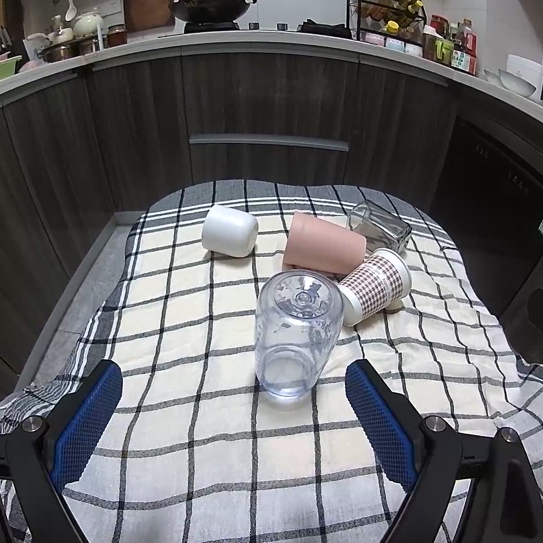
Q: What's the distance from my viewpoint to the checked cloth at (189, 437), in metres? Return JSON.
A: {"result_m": 0.251}
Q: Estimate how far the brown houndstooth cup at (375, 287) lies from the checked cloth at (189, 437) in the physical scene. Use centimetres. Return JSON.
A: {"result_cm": 25.5}
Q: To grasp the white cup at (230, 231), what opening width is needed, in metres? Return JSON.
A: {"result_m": 0.075}
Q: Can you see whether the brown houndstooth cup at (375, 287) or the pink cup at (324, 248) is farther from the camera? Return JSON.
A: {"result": "pink cup"}
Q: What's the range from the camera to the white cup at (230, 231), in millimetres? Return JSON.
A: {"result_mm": 394}
